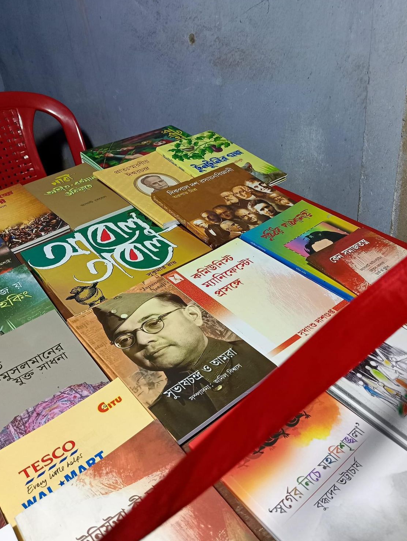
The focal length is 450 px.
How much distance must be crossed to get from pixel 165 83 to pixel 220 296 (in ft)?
3.71

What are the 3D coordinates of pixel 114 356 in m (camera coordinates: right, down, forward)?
(-0.15, 0.14, 0.75)

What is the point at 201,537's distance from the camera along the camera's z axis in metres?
0.53

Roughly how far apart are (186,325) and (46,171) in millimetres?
2498

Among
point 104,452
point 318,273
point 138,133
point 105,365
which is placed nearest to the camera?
point 104,452

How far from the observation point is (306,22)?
3.59 ft

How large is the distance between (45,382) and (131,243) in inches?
15.2

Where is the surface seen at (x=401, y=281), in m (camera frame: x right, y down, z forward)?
(0.13, 0.01, 0.30)

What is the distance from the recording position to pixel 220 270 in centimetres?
91

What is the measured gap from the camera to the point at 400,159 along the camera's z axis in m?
1.05

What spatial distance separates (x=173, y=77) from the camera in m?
1.62

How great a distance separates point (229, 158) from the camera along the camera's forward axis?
126 centimetres

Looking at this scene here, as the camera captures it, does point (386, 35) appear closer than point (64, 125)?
Yes

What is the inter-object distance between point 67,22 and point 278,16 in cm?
135

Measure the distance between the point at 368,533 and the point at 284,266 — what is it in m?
0.50

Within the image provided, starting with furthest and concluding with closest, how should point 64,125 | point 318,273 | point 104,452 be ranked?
point 64,125, point 318,273, point 104,452

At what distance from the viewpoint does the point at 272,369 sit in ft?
2.35

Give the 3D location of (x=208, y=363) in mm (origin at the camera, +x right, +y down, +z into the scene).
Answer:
(8, 150, 727)

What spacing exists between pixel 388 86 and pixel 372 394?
0.70 m

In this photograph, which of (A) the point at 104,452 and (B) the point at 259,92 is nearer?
(A) the point at 104,452

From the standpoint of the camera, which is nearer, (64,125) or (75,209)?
(75,209)

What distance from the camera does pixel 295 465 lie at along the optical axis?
0.59 metres

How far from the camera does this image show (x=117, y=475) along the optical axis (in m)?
0.59
